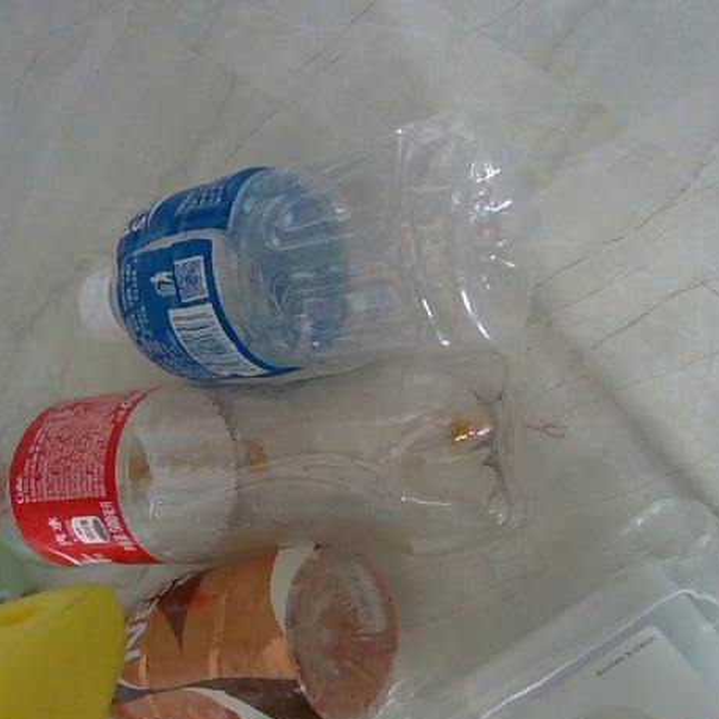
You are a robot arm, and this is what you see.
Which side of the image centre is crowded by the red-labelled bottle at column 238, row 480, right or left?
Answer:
Left.
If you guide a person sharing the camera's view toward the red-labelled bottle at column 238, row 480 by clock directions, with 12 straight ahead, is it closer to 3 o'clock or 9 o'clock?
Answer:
9 o'clock.
